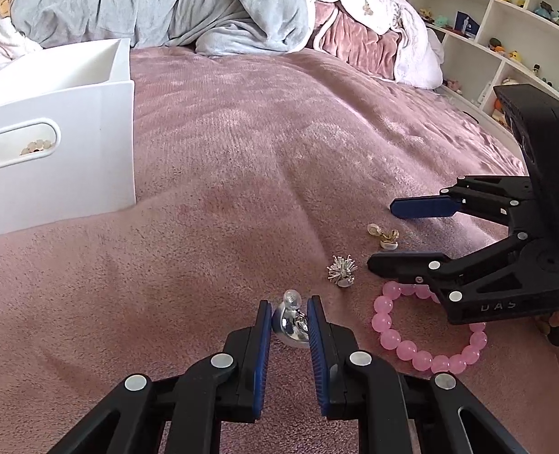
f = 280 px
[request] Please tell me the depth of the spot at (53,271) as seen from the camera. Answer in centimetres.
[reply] It's 12.9 cm away.
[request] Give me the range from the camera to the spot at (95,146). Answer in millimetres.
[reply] Looks like 150 mm.
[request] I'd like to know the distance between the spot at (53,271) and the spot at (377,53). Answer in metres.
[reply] Somewhere around 1.116 m.
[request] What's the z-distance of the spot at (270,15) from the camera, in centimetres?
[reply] Roughly 51.1 cm from the viewpoint.
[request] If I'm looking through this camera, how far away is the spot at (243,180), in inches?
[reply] Approximately 8.7 in.
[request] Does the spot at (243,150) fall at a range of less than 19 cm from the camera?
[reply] No
